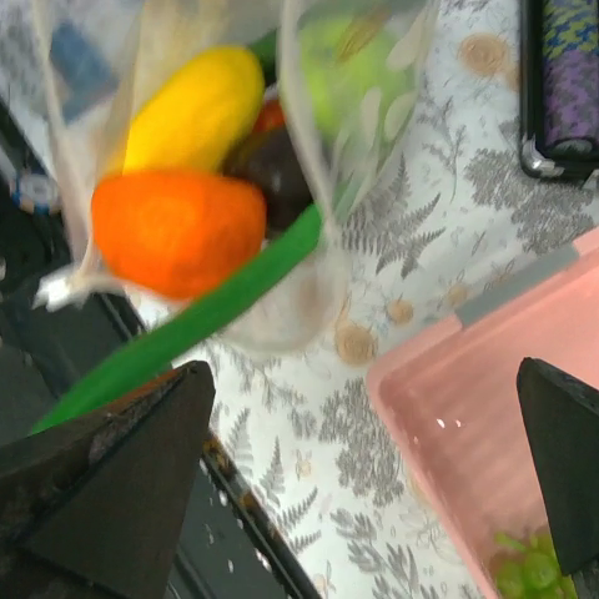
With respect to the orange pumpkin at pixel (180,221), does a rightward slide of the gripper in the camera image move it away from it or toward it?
away from it
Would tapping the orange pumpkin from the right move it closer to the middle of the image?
no
